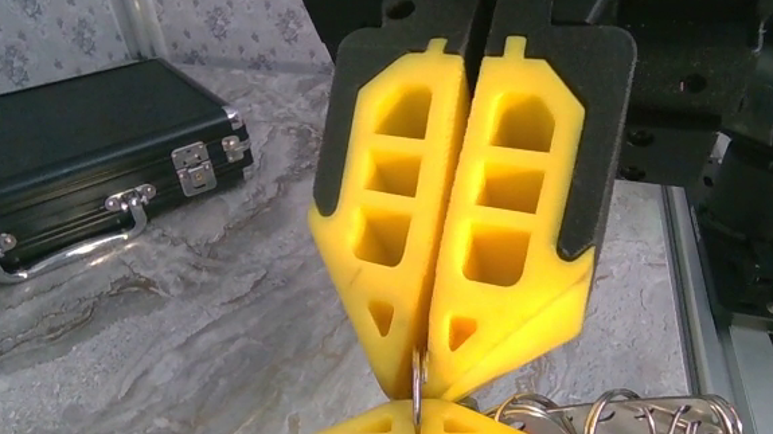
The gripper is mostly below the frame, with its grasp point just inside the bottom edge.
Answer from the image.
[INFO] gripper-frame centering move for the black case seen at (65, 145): Left 25.9 cm / down 3.7 cm
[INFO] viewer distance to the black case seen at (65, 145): 38.7 cm
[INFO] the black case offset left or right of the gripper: Left 25.9 cm
